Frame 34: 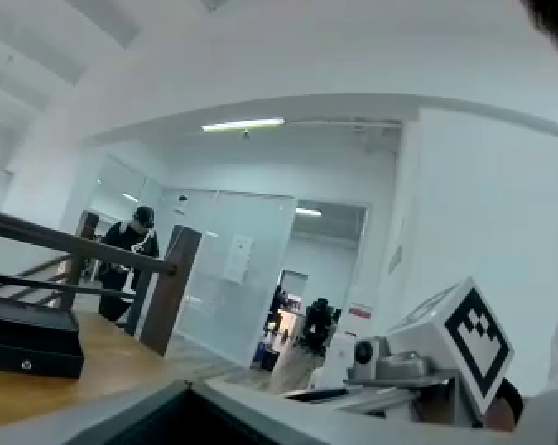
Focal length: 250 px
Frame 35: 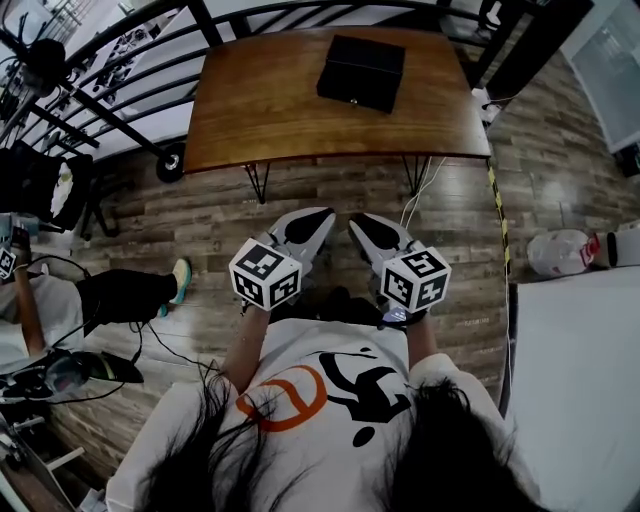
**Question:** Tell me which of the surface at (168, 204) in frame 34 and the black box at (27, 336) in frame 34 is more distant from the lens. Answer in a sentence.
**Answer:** Of the pair the surface at (168, 204) in frame 34 and the black box at (27, 336) in frame 34, the one farther out is the surface at (168, 204) in frame 34.

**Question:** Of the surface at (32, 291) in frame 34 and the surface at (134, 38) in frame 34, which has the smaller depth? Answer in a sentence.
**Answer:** Between the surface at (134, 38) in frame 34 and the surface at (32, 291) in frame 34, the nearer to the camera turns out to be the surface at (32, 291) in frame 34.

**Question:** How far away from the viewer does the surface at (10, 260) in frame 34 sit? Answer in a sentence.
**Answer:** The camera's distance to the surface at (10, 260) in frame 34 comes out to 135 centimeters.

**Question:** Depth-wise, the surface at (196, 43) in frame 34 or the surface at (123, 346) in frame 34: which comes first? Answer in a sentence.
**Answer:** Of the surface at (196, 43) in frame 34 and the surface at (123, 346) in frame 34, the shallower in depth is the surface at (123, 346) in frame 34.

